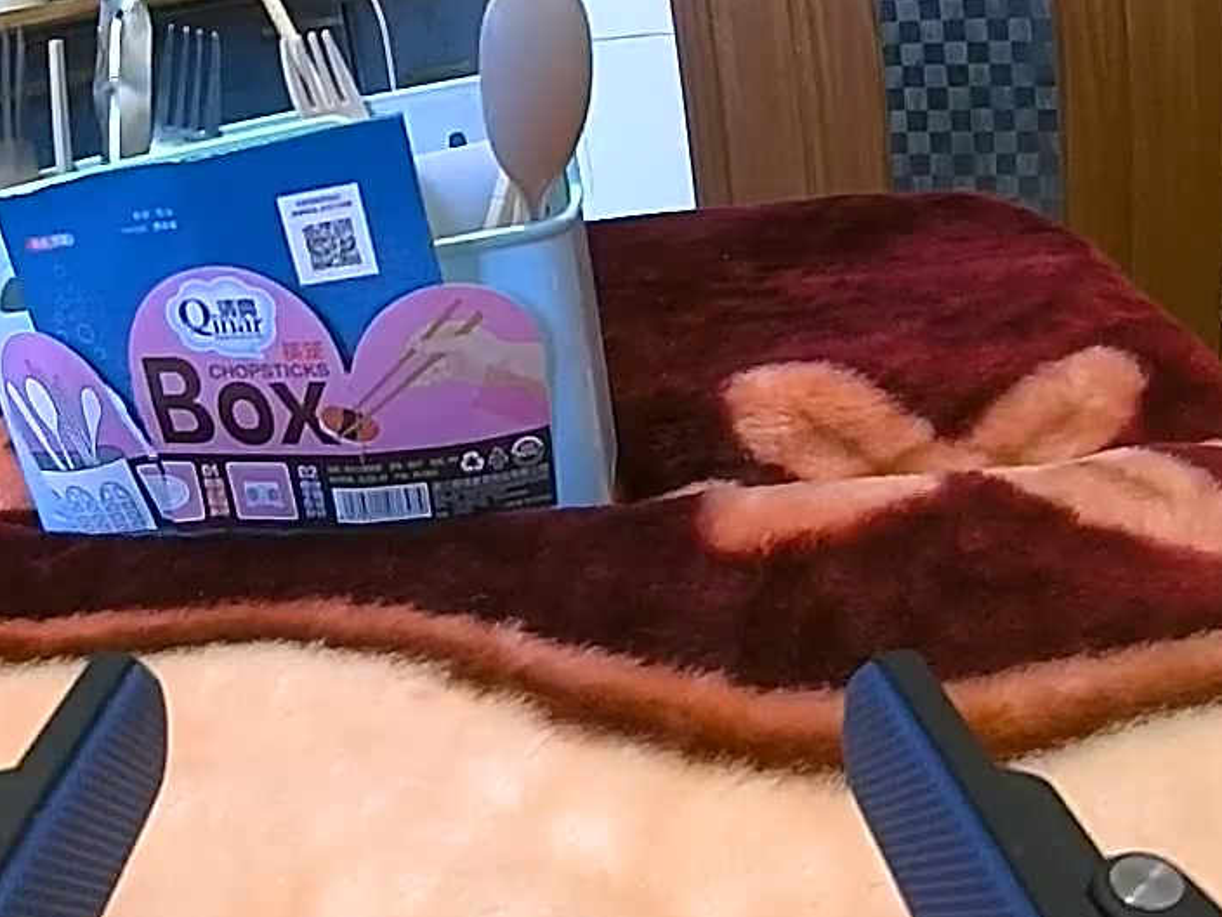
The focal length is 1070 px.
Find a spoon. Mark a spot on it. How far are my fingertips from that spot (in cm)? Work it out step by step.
Where the fingertips would meet: at (508, 677), depth ≈ 12.9 cm
Spoon: at (540, 28), depth ≈ 22.7 cm
Forward = object depth − fingertip depth = 22.7 − 12.9 = 9.8 cm
Right of the fingertips ≈ 0.8 cm
Down from the fingertips ≈ -11.5 cm
Distance = √(forward² + right² + down²) = √(9.8² + 0.8² + (-11.5)²) = 15.1 cm
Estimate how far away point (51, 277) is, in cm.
27.0
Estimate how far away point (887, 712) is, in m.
0.10
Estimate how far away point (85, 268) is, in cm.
26.6
